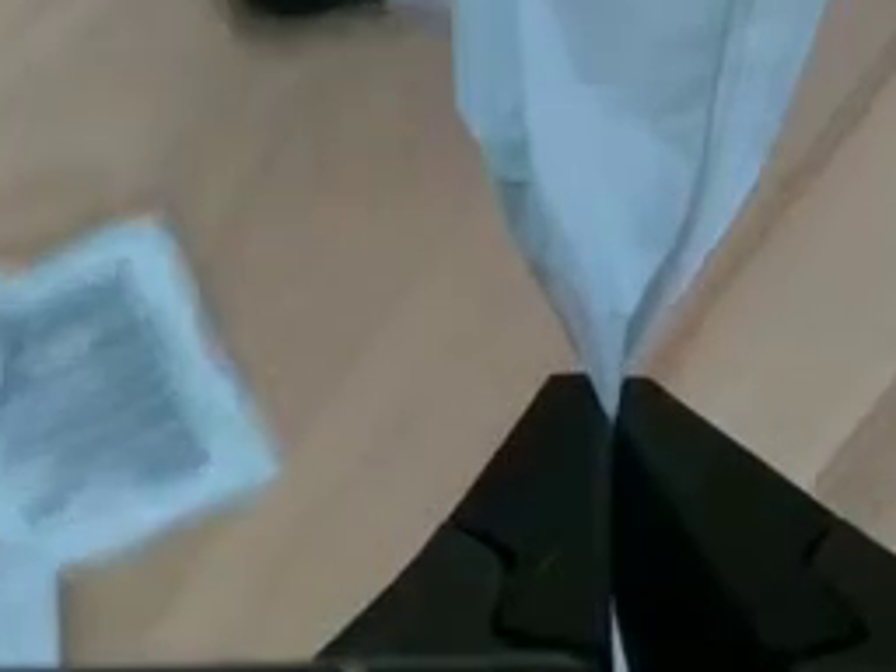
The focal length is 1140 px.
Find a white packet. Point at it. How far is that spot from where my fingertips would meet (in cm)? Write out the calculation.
Where the fingertips would meet: at (594, 417), depth ≈ 11.0 cm
White packet: at (110, 446), depth ≈ 19.8 cm
Ahead = object depth - fingertip depth = 19.8 - 11.0 = 8.8 cm
Right of the fingertips ≈ -7.6 cm
Down from the fingertips ≈ 2.1 cm
Straight-line distance = sqrt(ahead^2 + right^2 + down^2) = sqrt(8.8^2 + (-7.6)^2 + 2.1^2) = 11.8 cm
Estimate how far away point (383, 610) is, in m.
0.06
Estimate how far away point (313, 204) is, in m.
0.20
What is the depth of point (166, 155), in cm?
18.9
